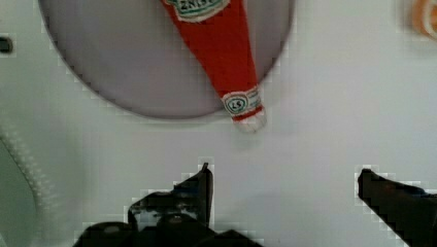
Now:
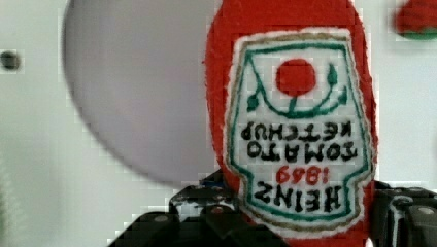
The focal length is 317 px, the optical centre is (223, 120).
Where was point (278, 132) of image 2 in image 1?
out of view
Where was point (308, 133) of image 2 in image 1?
out of view
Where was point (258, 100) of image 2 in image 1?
out of view
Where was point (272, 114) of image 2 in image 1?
out of view
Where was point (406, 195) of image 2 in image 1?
on the gripper
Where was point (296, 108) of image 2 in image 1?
out of view
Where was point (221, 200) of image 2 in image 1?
on the gripper
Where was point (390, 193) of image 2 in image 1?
on the gripper
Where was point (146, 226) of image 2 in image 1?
on the gripper
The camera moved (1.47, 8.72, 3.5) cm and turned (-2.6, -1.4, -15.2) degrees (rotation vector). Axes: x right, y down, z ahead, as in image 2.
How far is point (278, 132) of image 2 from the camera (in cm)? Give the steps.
Same point in image 1: out of view, so can't triangulate
Depth ≈ 12.8 cm
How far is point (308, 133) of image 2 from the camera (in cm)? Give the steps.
Same point in image 1: out of view, so can't triangulate
Depth ≈ 12.8 cm
